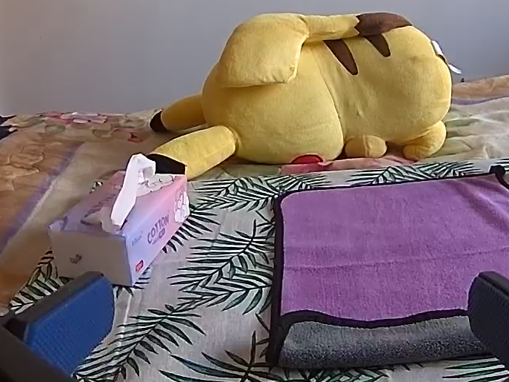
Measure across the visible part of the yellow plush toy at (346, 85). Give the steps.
Actual span ~ 43.4 cm
Edge pixels: (184, 99), (450, 77)
Span in pixels = sqrt((450 - 184)**2 + (99 - 77)**2) = 267 px
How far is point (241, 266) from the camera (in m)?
0.491
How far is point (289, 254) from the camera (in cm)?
49.5
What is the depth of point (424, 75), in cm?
77.5
